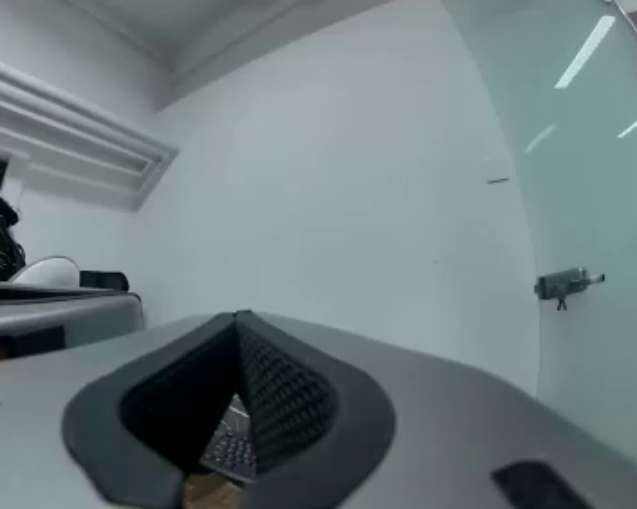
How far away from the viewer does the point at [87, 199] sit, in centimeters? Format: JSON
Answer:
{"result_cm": 148}
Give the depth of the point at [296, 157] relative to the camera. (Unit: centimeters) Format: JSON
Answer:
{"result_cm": 134}
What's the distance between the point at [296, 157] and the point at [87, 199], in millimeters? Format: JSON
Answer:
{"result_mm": 1568}
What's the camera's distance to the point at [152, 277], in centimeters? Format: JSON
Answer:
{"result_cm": 171}
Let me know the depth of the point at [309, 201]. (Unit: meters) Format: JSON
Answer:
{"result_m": 1.31}
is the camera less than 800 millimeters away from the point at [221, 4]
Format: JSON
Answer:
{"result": false}
